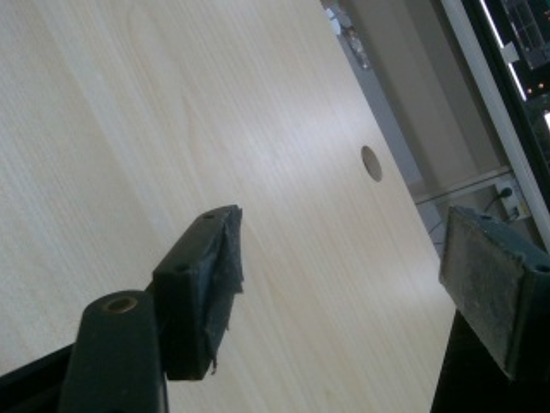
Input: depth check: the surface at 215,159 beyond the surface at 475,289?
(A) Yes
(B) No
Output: (A)
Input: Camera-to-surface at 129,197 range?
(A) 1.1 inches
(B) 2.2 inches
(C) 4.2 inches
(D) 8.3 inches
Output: (D)
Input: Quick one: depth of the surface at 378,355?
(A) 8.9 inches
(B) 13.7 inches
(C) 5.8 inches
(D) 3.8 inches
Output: (B)
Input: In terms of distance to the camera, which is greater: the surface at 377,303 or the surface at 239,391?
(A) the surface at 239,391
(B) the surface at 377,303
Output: (B)
